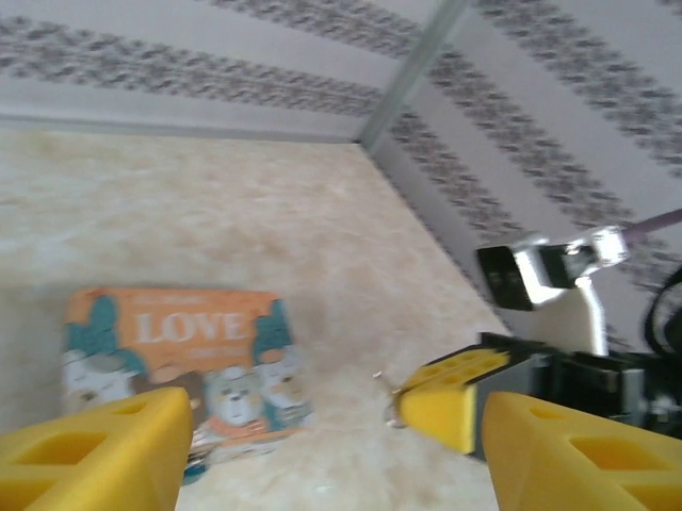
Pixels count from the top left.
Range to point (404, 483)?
around 41.8 centimetres

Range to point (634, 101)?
around 57.6 centimetres

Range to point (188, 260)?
around 46.7 centimetres

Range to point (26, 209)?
around 41.1 centimetres

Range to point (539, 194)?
around 68.7 centimetres

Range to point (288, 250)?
around 55.6 centimetres

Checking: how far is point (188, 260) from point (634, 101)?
around 63.0 centimetres

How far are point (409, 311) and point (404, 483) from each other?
around 23.8 centimetres

